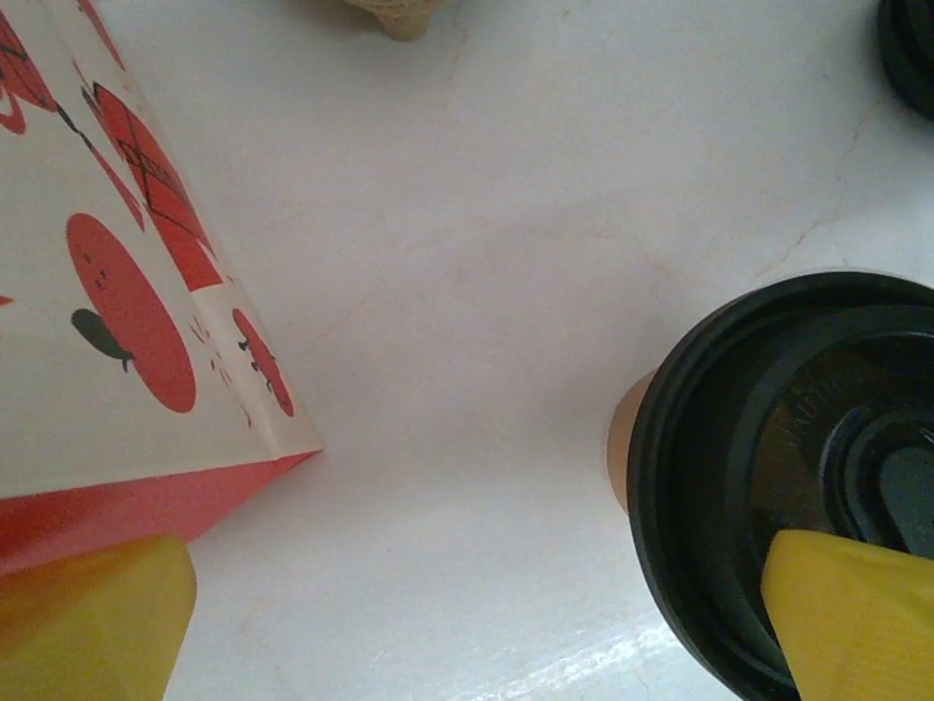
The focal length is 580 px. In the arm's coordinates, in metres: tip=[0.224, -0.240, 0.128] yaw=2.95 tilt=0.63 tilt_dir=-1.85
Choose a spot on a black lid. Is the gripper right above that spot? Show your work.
Black lid: at (785, 416)
Spot straight below the gripper: (458, 503)
Offset right in the image ≈ 0.058 m
Offset up in the image ≈ 0.023 m
Image right, in the arm's axes = (cos(yaw), sin(yaw)) = (cos(2.95), sin(2.95)) = (-0.982, 0.190)
Image up, in the arm's axes = (-sin(yaw), cos(yaw)) = (-0.190, -0.982)
Move = offset right × image right + offset up × image up = 0.058 × (-0.982, 0.190) + 0.023 × (-0.190, -0.982) = (-0.061, -0.012) m
New position = tip + move = (0.224, -0.240) + (-0.061, -0.012) = (0.163, -0.252) m
Distance to move = √((-0.061)² + (-0.012)²) = 0.062 m
Lined up (within 0.02 m)? 0.062 ≥ 0.02, so no
